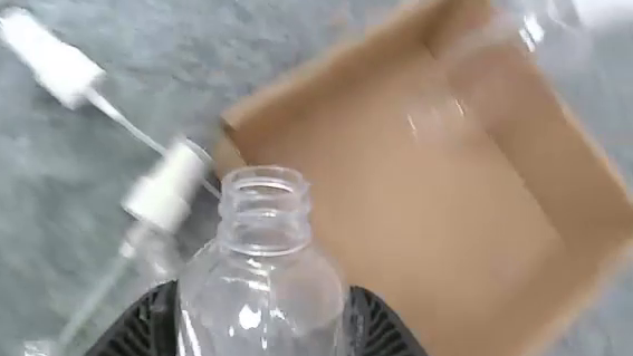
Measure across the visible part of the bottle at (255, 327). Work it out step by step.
Real size ≈ 4.0 cm
Endpoints: (180, 327), (346, 327)
Size in the image = 346 - 180 = 166 px
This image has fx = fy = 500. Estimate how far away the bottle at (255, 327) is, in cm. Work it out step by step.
Distance = focal length × real size / size in the image = 500 × 4.0 / 166 = 12.0 cm
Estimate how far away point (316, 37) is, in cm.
27.5
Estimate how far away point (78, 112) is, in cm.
23.8
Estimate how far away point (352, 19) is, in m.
0.284
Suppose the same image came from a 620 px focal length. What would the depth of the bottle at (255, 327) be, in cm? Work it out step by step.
Distance = focal length × real size / size in the image = 620 × 4.0 / 166 = 14.9 cm
